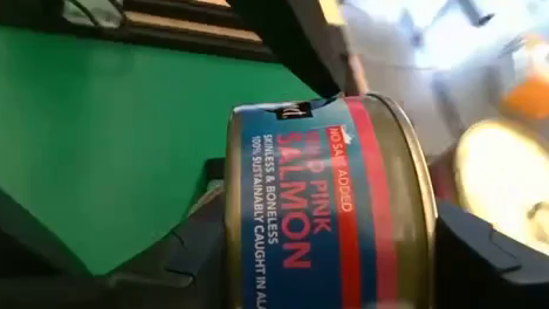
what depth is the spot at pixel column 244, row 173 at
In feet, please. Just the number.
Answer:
0.3
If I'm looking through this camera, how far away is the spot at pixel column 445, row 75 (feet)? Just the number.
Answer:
7.1
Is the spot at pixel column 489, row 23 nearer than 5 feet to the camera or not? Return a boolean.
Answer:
false
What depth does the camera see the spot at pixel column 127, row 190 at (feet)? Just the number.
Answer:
1.2
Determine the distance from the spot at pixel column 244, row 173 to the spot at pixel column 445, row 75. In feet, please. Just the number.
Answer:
7.8
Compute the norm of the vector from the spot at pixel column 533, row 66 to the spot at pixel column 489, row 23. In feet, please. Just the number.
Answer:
2.6
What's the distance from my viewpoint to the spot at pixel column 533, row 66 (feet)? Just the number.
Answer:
6.7
